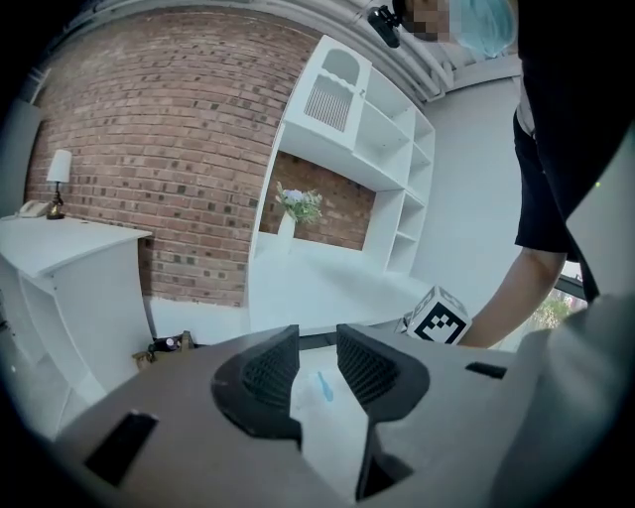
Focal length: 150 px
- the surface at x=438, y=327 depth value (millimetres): 149
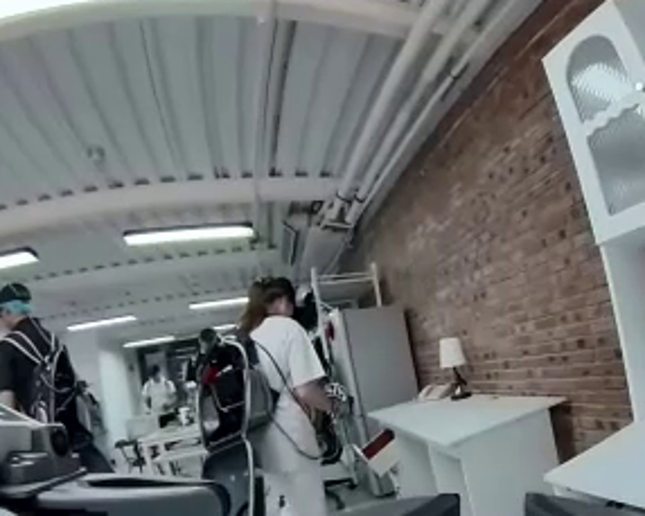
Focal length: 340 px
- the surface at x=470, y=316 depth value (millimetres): 1876
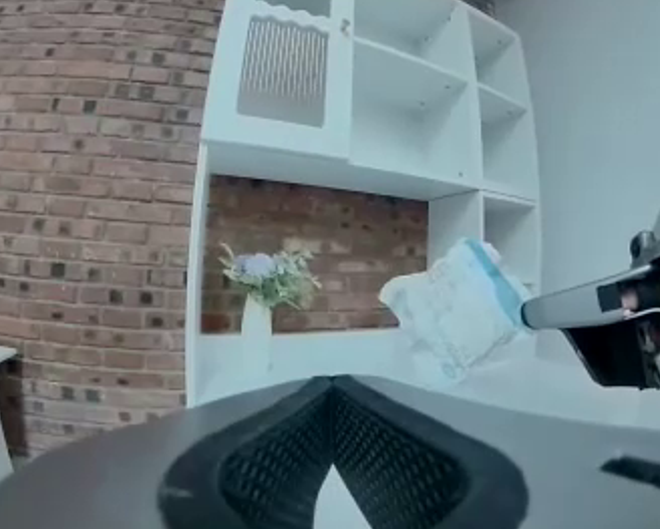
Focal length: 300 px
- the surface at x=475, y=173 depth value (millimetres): 776
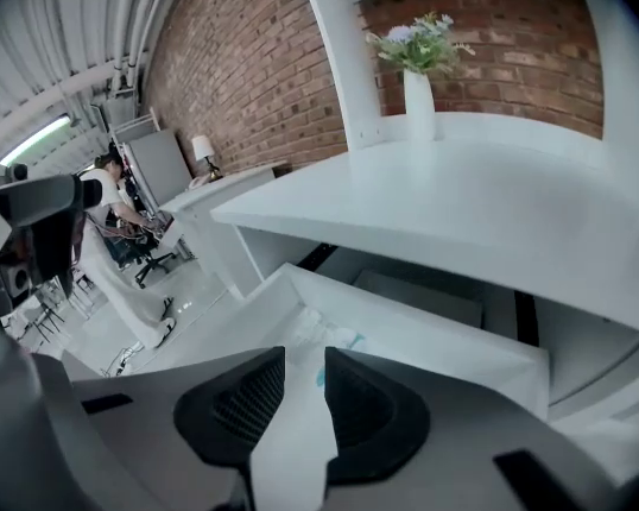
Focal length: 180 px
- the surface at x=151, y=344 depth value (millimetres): 868
